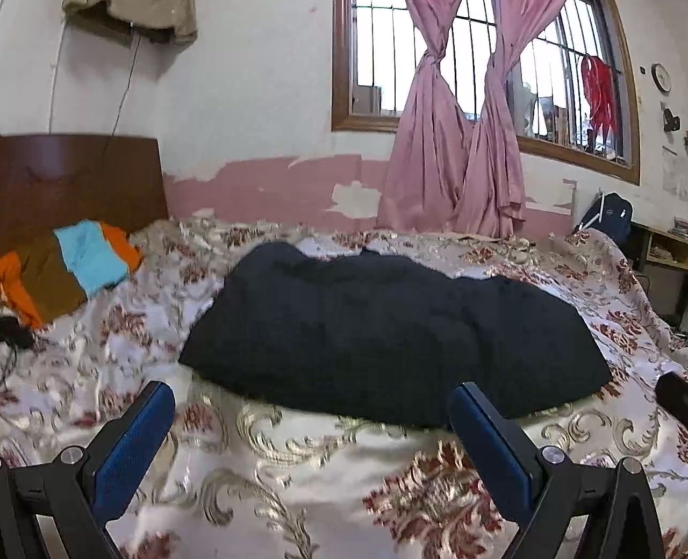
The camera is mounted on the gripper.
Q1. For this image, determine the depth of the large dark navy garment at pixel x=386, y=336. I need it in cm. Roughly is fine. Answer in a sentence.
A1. Measured from the camera, the large dark navy garment at pixel x=386, y=336 is 33 cm away.

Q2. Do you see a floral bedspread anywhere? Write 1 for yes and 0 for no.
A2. 1

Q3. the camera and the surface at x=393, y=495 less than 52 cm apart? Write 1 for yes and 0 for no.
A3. 1

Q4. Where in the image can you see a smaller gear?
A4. I don't see a smaller gear.

